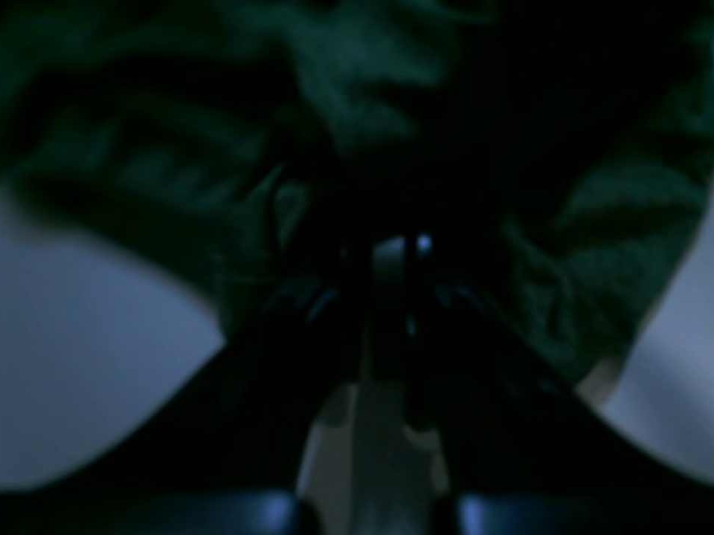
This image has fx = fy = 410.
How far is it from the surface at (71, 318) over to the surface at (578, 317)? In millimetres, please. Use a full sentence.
distance from the surface at (71, 318) to the surface at (578, 317) is roughly 158 mm
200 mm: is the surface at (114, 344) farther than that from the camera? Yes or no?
No.
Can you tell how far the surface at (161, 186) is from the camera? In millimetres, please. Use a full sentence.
The estimated depth of the surface at (161, 186) from the camera is 135 mm.
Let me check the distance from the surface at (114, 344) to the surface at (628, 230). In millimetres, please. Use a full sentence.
The estimated distance from the surface at (628, 230) to the surface at (114, 344) is 158 mm.
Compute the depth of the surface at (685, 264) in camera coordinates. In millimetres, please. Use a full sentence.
The depth of the surface at (685, 264) is 101 mm.
